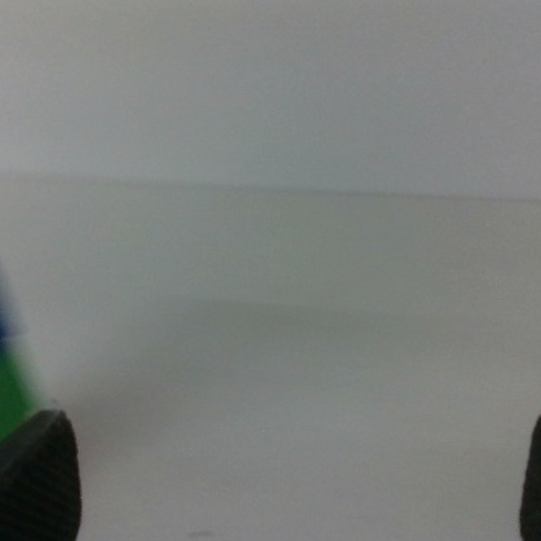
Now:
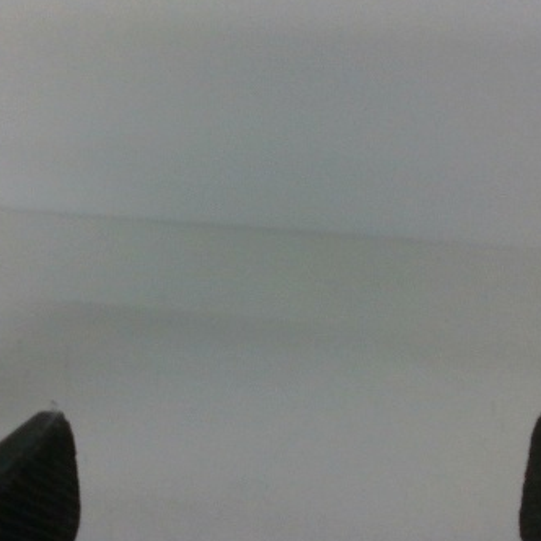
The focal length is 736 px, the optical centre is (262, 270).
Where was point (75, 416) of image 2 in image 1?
[216, 434]
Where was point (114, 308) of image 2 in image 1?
[240, 303]
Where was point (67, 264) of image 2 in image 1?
[189, 251]
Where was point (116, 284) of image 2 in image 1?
[238, 273]
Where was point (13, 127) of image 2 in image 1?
[122, 102]
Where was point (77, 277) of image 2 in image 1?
[200, 267]
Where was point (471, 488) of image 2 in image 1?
out of view
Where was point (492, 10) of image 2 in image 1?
out of view
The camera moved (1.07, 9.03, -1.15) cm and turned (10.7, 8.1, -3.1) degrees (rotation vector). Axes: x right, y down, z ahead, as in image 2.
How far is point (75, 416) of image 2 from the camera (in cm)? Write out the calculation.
Same point in image 1: (216, 434)
Lens distortion: small
Corrected for the turn = (216, 434) rotated by (-10.7, -8.1, 3.1) degrees = (90, 586)
Parallax in y = 586 - 416 = 170 px
Pixels from centre = 586 - 270 = 316 px
Depth = (focal length * move down - pixels from centre * move ahead) / parallax = (736 * 9.03 - 316 * (-1.15)) / 170 = (6646.08 - (-363.4)) / 170 = 7009.48 / 170 = 41.2 cm
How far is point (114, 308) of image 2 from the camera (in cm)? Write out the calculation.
Same point in image 1: (240, 303)
Lens distortion: small
Corrected for the turn = (240, 303) rotated by (-10.7, -8.1, 3.1) degrees = (127, 441)
Parallax in y = 441 - 308 = 133 px
Pixels from centre = 441 - 270 = 171 px
Depth = (focal length * move down - pixels from centre * move ahead) / parallax = (736 * 9.03 - 171 * (-1.15)) / 133 = (6646.08 - (-196.65)) / 133 = 6842.73 / 133 = 51.4 cm
